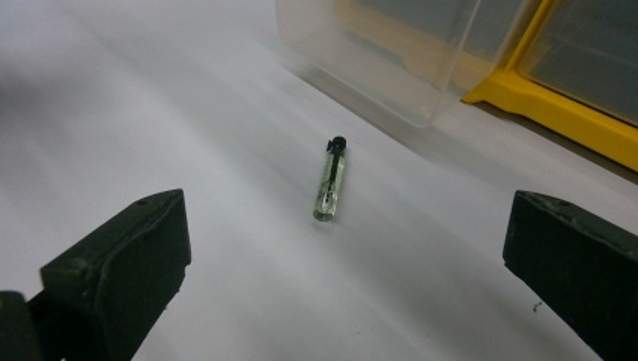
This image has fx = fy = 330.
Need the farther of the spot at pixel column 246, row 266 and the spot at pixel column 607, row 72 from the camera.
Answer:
The spot at pixel column 607, row 72
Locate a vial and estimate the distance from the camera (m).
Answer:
column 328, row 181, 0.164 m
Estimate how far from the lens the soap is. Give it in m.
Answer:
Not found
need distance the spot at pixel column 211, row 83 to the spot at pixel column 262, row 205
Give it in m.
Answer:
0.109 m
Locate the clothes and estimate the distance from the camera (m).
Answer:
Clothes not visible
